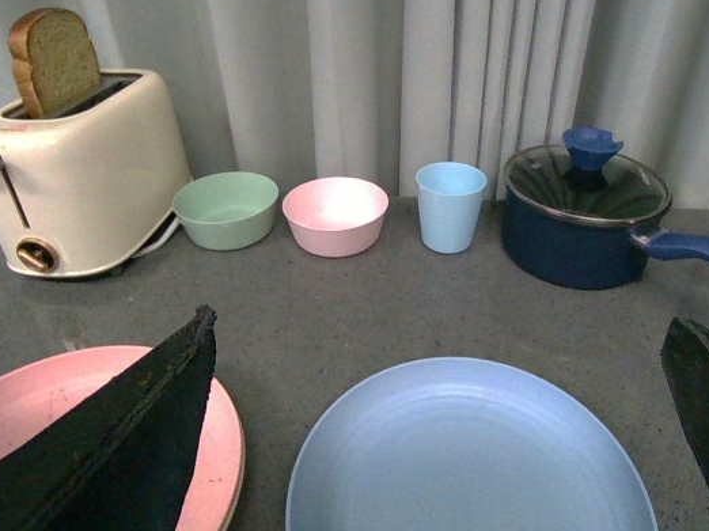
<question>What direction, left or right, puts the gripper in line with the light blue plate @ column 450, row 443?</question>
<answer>Right.</answer>
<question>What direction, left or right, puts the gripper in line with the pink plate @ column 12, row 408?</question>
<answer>Left.</answer>
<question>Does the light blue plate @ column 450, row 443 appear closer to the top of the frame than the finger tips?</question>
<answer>No.</answer>
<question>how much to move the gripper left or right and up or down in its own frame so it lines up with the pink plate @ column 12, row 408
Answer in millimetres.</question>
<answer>283 millimetres left / 248 millimetres down.</answer>
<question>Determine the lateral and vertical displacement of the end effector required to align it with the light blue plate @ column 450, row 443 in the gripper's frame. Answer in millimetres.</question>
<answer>33 millimetres right / 266 millimetres down.</answer>
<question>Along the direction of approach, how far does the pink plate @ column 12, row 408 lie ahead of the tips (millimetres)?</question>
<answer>Roughly 188 millimetres.</answer>
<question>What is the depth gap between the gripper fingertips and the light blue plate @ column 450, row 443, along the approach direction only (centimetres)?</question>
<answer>Roughly 17.4 centimetres.</answer>
